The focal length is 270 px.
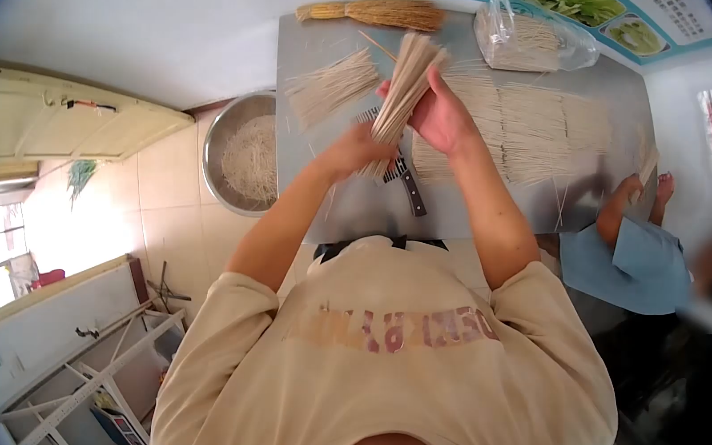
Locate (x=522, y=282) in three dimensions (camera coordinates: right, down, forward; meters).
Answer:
(0.232, 0.083, 0.324)

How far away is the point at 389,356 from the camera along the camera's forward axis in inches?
9.66

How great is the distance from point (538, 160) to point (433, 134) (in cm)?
48.6

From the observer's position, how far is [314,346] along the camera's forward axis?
26.9 cm

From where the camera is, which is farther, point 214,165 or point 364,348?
point 214,165

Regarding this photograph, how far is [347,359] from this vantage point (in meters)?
0.244

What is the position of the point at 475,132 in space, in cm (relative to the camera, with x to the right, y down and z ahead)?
(17.5, -13.2, 36.0)

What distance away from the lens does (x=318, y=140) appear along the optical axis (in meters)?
0.679

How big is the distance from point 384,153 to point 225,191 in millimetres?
1277

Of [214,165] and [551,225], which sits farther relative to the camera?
[214,165]

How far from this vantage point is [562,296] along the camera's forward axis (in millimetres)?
281

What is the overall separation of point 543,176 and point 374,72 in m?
0.580

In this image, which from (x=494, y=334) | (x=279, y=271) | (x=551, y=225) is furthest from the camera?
(x=551, y=225)

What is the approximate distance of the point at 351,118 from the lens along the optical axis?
666mm

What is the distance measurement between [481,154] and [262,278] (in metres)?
0.372

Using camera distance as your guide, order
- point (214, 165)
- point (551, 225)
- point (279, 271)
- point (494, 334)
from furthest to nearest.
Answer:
point (214, 165), point (551, 225), point (279, 271), point (494, 334)

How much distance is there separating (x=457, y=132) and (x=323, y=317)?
31.5cm

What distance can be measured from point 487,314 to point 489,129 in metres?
0.518

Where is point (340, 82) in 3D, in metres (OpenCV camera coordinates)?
(-0.040, -0.365, 0.645)

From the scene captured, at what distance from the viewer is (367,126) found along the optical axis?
41.8 cm

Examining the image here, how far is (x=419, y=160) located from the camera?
0.677 m

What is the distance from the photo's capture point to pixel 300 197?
1.287ft
